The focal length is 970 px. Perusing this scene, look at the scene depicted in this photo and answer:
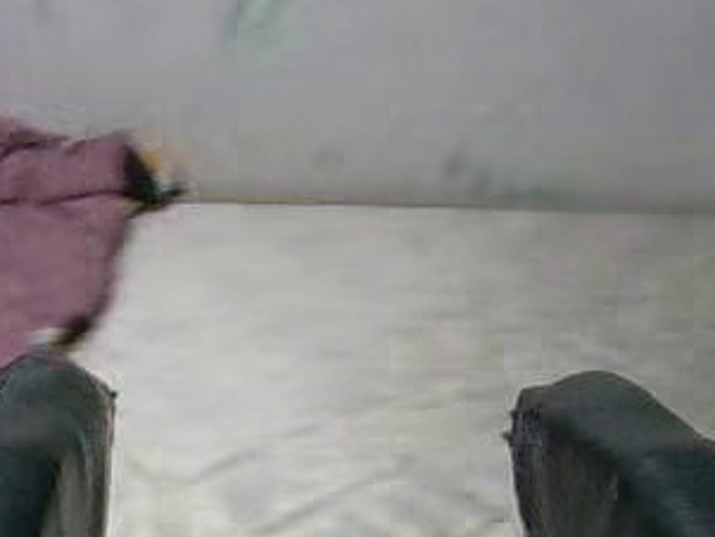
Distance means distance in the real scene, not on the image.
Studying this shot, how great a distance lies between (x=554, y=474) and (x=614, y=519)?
1.6cm

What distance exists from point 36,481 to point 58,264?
1087mm

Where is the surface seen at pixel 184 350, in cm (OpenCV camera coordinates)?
(-18.0, 8.4, 98.2)

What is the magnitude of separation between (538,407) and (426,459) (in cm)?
72.8

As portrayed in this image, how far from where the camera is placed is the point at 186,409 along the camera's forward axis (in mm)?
872

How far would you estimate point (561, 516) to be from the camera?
0.299 feet

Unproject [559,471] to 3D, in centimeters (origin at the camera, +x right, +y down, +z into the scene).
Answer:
(1.8, 1.9, 9.1)

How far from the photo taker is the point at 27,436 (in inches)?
2.84

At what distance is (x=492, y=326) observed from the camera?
1047 millimetres

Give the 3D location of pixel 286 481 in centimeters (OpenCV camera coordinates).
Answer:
(-5.9, 17.2, 77.4)

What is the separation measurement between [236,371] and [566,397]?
86.1 centimetres

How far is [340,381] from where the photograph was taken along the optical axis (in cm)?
92.9

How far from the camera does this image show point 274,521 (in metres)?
0.72

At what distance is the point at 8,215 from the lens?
48.38 inches

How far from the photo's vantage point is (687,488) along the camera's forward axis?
7.4 cm

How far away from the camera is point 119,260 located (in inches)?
47.96

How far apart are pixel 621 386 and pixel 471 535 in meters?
0.65
